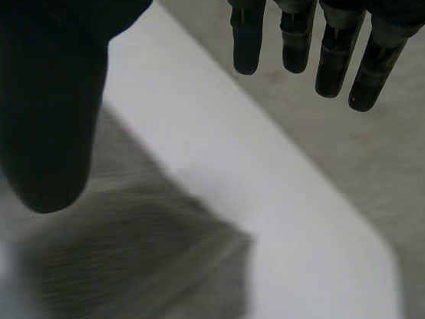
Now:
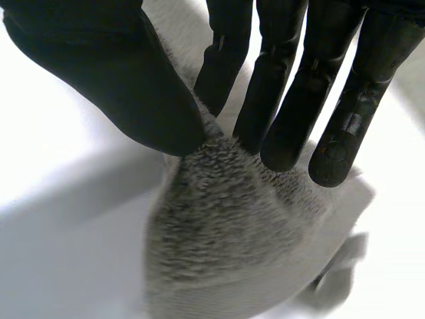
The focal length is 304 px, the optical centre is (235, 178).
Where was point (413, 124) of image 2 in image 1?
[303, 169]
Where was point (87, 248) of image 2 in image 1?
out of view
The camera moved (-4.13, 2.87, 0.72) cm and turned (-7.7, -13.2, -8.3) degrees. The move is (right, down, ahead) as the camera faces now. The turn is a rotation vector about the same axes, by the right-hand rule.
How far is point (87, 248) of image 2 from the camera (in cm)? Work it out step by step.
Match in image 1: out of view, so can't triangulate
Estimated depth ≈ 17.9 cm
